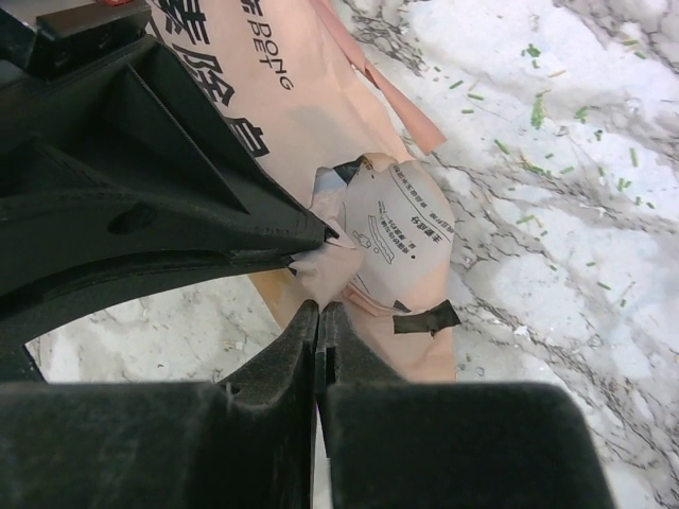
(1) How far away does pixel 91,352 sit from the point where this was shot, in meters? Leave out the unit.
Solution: 0.328
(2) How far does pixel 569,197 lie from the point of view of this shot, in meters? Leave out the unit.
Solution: 0.267
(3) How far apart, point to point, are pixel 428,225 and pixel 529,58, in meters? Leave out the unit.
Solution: 0.181
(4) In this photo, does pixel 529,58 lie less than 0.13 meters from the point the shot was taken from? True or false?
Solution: false
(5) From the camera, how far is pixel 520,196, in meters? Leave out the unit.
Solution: 0.274
